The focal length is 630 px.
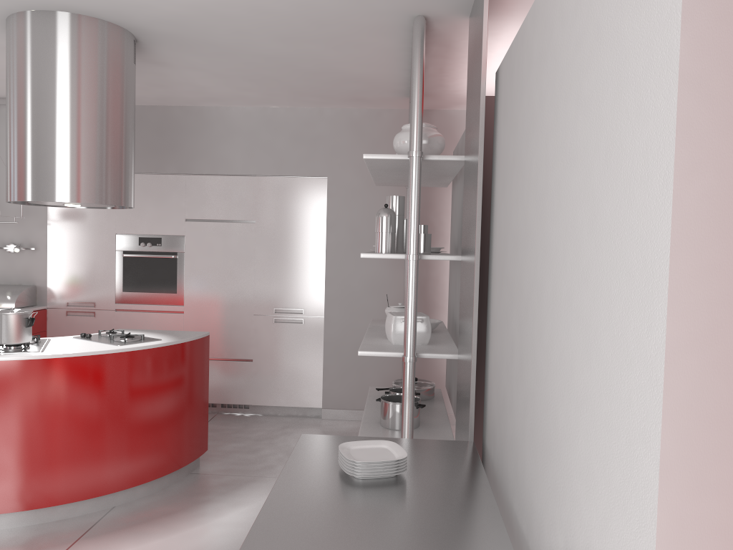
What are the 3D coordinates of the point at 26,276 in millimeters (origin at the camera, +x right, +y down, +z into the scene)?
(-2921, 15, 5459)

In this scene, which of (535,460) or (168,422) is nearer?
(535,460)

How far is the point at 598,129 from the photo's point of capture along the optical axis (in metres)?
1.20

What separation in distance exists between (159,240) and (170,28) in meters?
2.36

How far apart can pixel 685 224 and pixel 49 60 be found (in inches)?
127

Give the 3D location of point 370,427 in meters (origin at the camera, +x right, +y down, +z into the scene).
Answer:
(0.02, 0.89, 3.70)

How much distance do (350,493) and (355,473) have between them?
139 mm

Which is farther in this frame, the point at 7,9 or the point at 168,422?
the point at 168,422

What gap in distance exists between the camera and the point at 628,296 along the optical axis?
102cm

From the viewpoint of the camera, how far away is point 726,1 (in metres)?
0.85

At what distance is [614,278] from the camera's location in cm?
109

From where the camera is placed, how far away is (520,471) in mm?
1858

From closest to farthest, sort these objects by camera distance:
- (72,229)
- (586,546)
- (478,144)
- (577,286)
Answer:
1. (586,546)
2. (577,286)
3. (478,144)
4. (72,229)

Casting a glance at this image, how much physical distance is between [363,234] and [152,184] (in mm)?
1836

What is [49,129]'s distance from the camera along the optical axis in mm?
3191

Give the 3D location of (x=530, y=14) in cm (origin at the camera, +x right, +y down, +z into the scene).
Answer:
(49, -79, 192)

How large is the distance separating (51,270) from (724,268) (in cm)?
558

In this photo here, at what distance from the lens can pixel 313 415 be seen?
5424 millimetres

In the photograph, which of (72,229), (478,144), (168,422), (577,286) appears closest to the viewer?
(577,286)

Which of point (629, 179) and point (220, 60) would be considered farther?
point (220, 60)

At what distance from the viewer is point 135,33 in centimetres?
348

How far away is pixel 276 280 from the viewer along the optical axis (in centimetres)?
534

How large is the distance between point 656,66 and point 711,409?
1.64 feet
